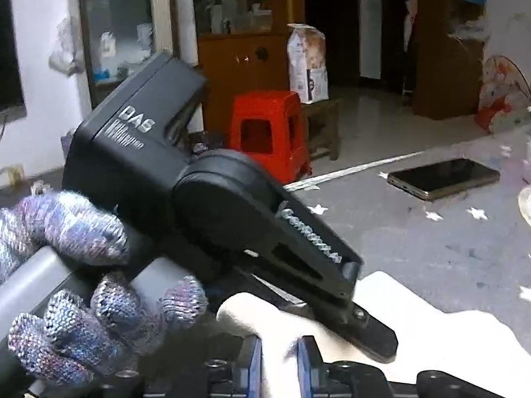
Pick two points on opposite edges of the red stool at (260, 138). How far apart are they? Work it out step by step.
True size ≈ 41.2 cm
Opposite edges: (230, 143), (305, 132)
Size in the image = sqrt((305 - 230)^2 + (143 - 132)^2) = 76 px
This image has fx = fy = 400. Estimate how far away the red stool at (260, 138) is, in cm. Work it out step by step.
Depth = focal length * true size / size in the image = 400 * 41.2 / 76 = 216.8 cm
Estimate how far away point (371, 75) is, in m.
4.709
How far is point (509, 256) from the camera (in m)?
0.343
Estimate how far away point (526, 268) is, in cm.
32.5
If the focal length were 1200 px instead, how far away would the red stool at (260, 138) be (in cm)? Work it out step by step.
Depth = focal length * true size / size in the image = 1200 * 41.2 / 76 = 650.5 cm
